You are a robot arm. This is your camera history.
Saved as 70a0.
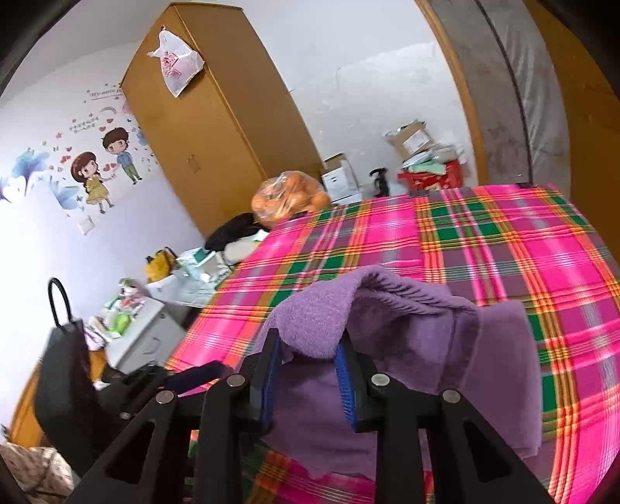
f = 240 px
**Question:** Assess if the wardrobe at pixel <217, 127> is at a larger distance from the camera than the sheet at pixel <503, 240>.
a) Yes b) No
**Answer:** a)

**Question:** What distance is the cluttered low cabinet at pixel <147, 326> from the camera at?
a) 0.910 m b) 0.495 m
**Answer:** a)

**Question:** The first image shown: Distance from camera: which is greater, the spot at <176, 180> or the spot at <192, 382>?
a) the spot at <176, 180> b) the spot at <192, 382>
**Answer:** a)

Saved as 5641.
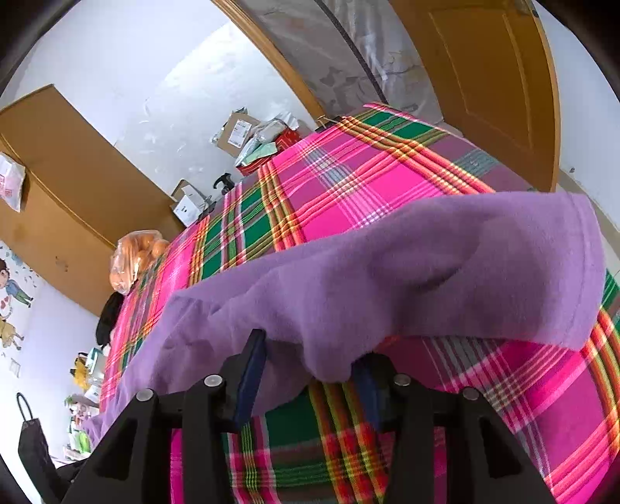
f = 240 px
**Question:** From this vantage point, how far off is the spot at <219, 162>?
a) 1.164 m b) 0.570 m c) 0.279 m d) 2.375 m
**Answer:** a)

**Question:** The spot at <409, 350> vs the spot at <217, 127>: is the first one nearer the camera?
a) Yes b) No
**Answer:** a)

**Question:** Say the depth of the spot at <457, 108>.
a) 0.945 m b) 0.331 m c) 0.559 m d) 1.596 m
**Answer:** a)

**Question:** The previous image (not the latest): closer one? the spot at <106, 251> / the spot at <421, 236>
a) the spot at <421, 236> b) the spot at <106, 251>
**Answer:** a)

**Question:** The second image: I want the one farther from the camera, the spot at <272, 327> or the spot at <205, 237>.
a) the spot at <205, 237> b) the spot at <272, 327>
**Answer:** a)

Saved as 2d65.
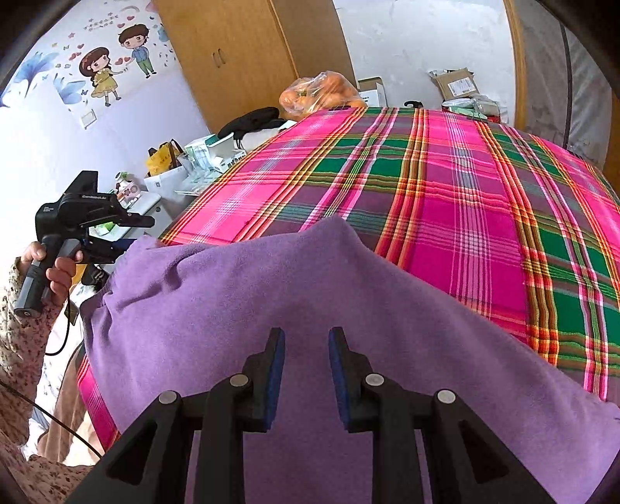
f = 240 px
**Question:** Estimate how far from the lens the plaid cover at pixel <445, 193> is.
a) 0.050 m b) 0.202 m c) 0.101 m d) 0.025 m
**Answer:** b)

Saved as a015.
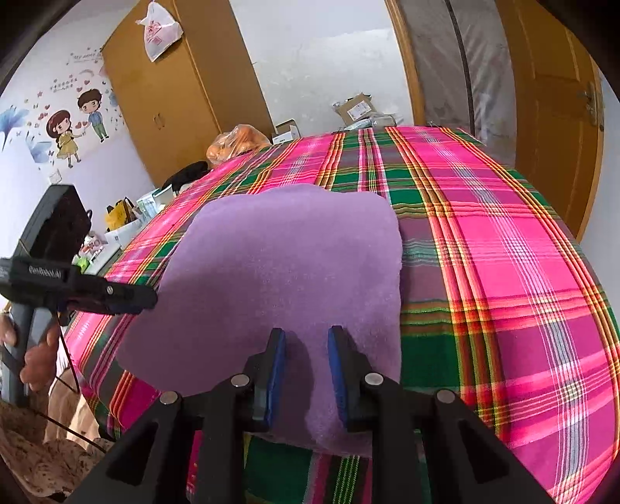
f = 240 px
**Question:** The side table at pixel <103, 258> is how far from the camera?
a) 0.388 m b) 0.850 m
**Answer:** b)

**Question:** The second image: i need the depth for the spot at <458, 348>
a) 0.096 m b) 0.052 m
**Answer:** a)

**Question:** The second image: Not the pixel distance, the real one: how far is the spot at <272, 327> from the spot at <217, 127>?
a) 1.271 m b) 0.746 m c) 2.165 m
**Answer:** a)

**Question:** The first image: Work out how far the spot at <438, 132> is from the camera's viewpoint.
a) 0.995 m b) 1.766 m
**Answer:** a)

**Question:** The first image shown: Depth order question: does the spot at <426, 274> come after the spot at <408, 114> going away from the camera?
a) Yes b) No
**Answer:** b)

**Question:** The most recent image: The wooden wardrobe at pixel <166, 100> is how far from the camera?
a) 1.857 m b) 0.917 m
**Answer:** b)

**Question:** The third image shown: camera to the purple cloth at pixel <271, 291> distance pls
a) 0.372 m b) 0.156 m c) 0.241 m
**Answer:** b)

